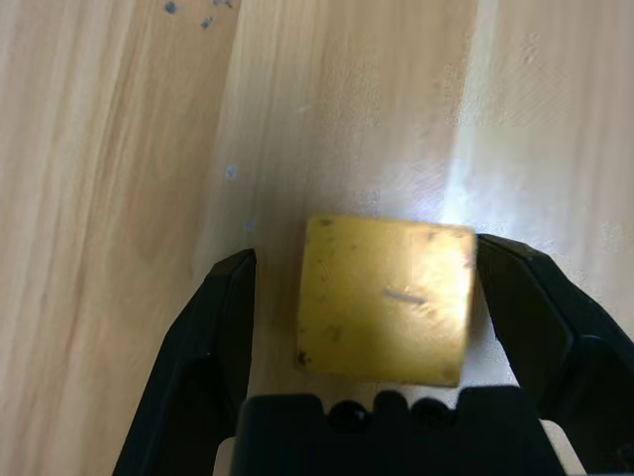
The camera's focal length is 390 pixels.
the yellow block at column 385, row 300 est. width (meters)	0.046
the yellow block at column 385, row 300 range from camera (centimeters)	10.5
